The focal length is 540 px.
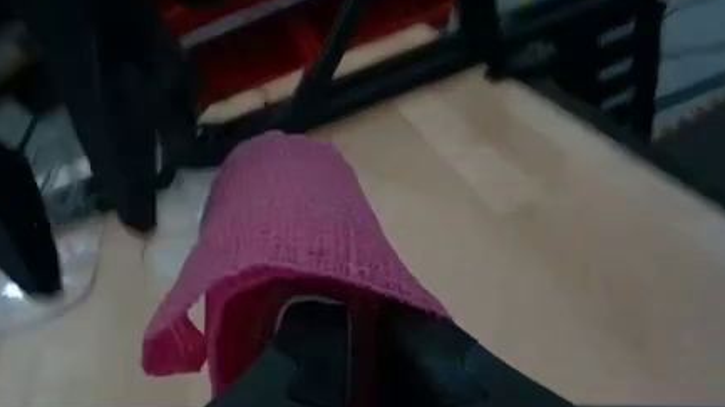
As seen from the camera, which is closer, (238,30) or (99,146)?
(99,146)

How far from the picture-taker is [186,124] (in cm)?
59.1

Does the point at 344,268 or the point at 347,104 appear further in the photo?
the point at 347,104

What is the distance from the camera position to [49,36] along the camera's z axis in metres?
0.139

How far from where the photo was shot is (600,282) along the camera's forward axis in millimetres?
359

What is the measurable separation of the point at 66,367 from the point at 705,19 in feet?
7.997

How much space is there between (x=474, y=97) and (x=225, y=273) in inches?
20.85

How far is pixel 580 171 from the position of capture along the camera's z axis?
44.9 centimetres

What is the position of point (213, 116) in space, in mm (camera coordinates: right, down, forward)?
(-190, -111, 675)

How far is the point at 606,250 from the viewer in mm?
378

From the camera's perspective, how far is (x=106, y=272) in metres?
0.502

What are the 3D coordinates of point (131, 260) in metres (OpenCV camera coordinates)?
(-0.225, 0.055, 0.507)

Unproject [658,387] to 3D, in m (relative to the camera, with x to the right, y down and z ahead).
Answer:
(0.153, 0.096, 0.296)

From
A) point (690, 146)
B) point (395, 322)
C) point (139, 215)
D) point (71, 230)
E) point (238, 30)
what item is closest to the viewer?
point (395, 322)

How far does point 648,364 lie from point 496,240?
133 millimetres

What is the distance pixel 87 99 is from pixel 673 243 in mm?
363

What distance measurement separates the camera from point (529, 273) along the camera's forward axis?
0.377 metres

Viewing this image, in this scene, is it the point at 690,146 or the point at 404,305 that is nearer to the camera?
the point at 404,305

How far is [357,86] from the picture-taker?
64.0 centimetres

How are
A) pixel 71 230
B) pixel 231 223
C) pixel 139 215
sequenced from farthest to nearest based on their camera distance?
pixel 71 230 > pixel 139 215 > pixel 231 223

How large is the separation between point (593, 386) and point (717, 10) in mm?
2378

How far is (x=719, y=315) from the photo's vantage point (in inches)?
12.64

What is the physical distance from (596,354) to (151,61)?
0.925 feet
